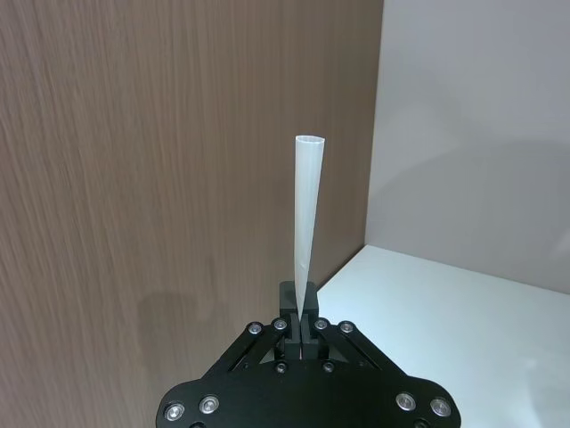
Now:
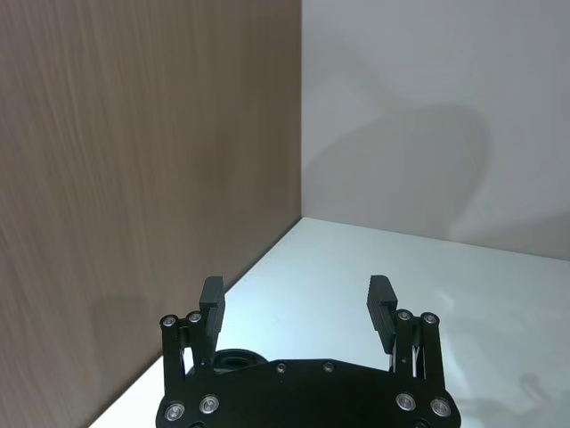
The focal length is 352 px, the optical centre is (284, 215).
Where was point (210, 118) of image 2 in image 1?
[291, 146]
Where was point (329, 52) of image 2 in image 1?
[408, 82]
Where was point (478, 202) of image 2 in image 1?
[564, 246]
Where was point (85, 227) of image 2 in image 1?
[177, 247]
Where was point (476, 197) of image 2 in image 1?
[562, 240]
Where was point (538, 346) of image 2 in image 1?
out of view
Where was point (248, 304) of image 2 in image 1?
hidden
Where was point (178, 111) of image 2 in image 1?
[265, 140]
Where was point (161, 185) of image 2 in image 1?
[243, 210]
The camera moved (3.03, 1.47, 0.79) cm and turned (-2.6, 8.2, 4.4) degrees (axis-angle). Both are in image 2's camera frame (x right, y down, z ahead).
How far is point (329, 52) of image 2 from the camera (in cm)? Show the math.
In image 1: (408, 82)
Lens distortion: small
Corrected for the turn = (408, 82) rotated by (2.6, -8.2, -4.4) degrees = (345, 62)
Parallax in x = 345 - 329 = 16 px
Pixels from centre = 345 - 284 = 61 px
Depth = (focal length * move right - pixels from centre * move ahead) / parallax = (352 * 3.03 - 61 * 0.79) / 16 = (1066.56 - 48.19) / 16 = 1018.37 / 16 = 63.6 cm
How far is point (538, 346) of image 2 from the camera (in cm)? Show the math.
In image 1: out of view, so can't triangulate
Estimated depth ~ 43.9 cm
